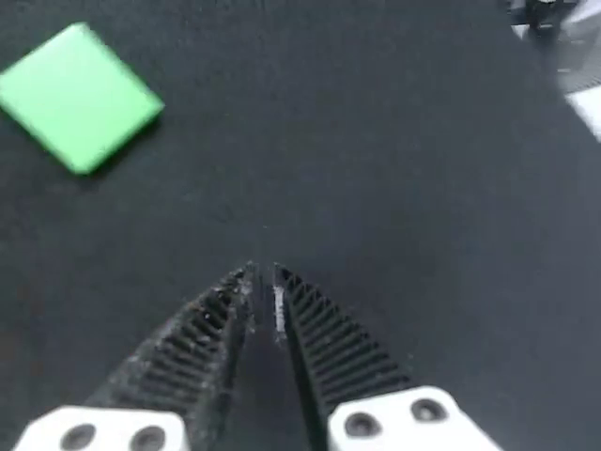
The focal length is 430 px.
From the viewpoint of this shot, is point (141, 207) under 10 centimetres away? no
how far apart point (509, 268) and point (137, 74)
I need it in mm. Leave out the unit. 204
